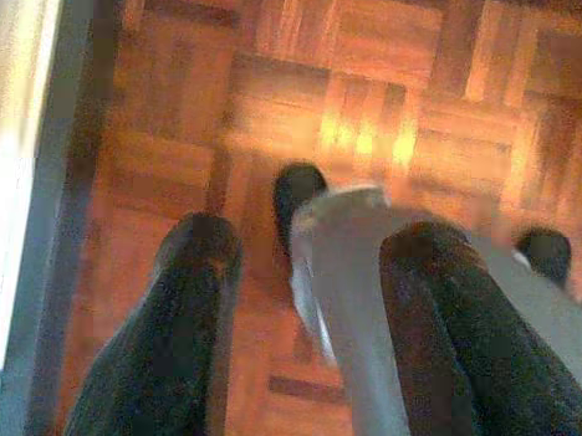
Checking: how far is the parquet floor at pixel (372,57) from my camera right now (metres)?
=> Roughly 0.619 metres.
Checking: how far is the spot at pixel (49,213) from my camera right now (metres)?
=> Roughly 0.541 metres.
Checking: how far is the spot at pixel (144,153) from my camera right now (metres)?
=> Roughly 0.603 metres.
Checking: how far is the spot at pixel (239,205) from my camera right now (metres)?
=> Roughly 0.618 metres.
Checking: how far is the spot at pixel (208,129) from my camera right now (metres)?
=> Roughly 0.609 metres.
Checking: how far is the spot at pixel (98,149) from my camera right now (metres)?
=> Roughly 0.599 metres.
